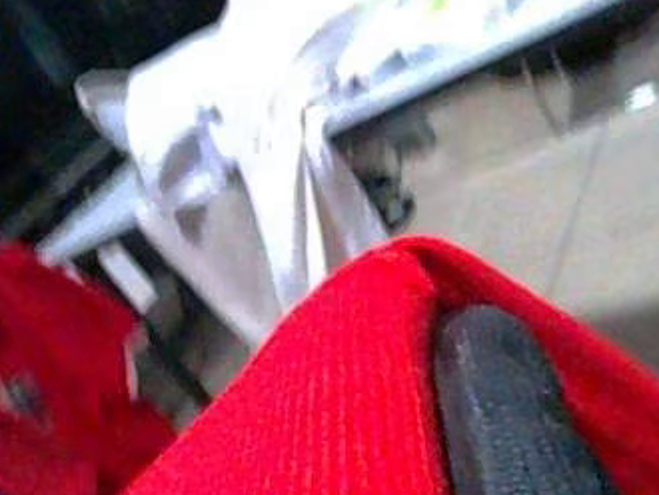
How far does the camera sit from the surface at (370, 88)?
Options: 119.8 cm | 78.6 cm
78.6 cm

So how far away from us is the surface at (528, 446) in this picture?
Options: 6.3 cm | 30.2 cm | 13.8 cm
6.3 cm

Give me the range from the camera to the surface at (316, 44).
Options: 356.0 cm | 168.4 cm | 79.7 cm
79.7 cm

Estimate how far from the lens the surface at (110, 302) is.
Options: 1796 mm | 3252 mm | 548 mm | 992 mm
992 mm

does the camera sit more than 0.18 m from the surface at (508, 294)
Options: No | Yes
No

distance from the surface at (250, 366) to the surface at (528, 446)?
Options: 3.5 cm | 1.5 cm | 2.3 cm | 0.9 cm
3.5 cm

